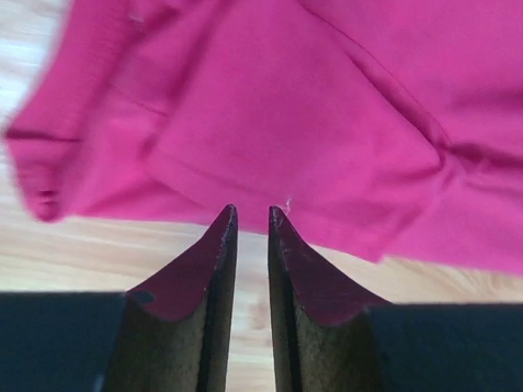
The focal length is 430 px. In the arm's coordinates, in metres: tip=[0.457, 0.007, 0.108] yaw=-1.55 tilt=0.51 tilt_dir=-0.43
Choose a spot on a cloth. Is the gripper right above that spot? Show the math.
Cloth: at (359, 62)
Going straight down, the gripper lands at: (213, 131)
Error right in the image ~ 0.083 m
Error up in the image ~ 0.034 m
Image right, in the arm's axes = (cos(yaw), sin(yaw)) = (cos(-1.55), sin(-1.55)) = (0.021, -1.000)
Image up, in the arm's axes = (-sin(yaw), cos(yaw)) = (1.000, 0.021)
Move = error right * image right + error up * image up = 0.083 * (0.021, -1.000) + 0.034 * (1.000, 0.021) = (0.036, -0.082) m
Goal = tip + move = (0.457, 0.007) + (0.036, -0.082) = (0.493, -0.075) m
Length of the move = sqrt(0.036**2 + (-0.082)**2) = 0.090 m
Lined up (within 0.02 m)? 0.090 >= 0.02, so no
